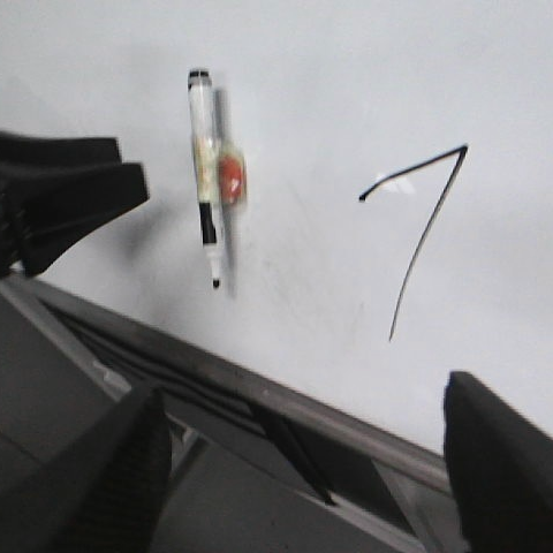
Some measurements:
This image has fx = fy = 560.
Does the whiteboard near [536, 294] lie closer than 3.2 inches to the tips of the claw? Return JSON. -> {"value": false}
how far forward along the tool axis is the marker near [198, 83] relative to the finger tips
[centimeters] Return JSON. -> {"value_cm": 27.5}
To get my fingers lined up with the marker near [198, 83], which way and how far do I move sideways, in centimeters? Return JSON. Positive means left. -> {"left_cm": 6.1}
